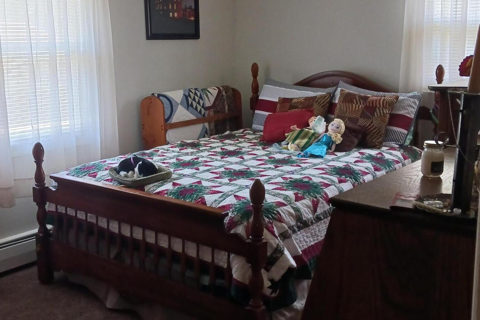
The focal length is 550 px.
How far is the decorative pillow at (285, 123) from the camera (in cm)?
391.8
